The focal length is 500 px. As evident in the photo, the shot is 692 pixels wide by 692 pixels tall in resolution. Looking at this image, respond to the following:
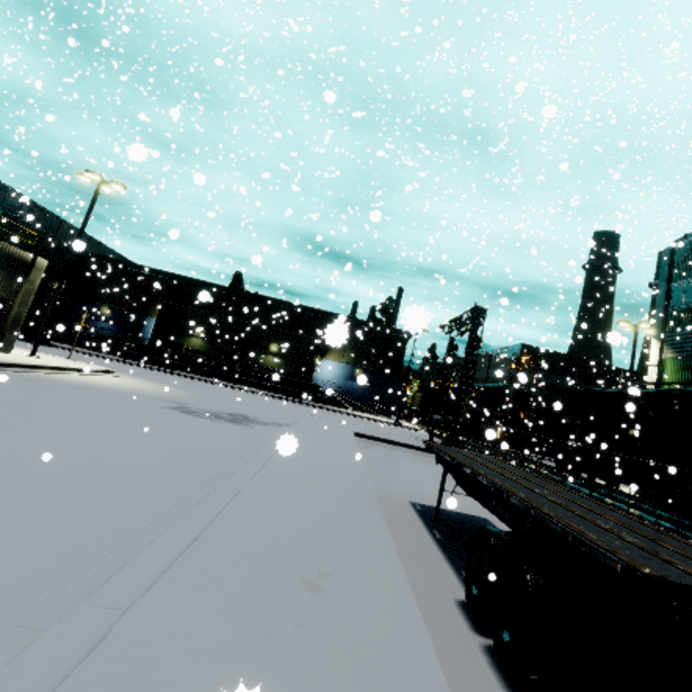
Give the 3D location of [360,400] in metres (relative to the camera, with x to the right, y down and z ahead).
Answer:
(2.24, 6.29, 62.66)

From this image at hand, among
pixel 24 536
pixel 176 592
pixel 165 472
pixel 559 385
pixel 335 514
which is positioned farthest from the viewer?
pixel 559 385

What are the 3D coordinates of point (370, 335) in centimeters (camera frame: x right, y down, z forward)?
(341, -152, 6324)

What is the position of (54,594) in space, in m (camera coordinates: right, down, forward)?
(-2.46, 2.09, 4.97)

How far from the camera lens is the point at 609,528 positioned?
19.1 feet

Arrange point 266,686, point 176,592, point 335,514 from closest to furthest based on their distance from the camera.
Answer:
point 266,686, point 176,592, point 335,514

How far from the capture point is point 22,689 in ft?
10.6

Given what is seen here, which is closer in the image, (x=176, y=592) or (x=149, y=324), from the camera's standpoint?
(x=176, y=592)

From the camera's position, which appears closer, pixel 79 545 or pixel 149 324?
pixel 79 545

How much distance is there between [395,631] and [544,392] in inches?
1979

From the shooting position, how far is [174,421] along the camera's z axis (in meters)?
17.6

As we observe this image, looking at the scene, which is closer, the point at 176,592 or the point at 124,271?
the point at 176,592

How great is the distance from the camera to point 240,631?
4.35 meters

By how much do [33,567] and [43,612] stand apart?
1.08 m

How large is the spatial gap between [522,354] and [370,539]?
48.2 meters

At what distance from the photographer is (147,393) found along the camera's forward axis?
25.2 metres

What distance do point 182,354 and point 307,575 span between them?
159 feet

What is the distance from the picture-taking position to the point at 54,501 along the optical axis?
7391 millimetres

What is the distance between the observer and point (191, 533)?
6.27 meters

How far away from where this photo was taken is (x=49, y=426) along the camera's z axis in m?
12.4

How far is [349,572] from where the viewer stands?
20.3 ft

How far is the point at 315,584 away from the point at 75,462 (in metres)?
5.97

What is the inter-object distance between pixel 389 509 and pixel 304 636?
8181mm
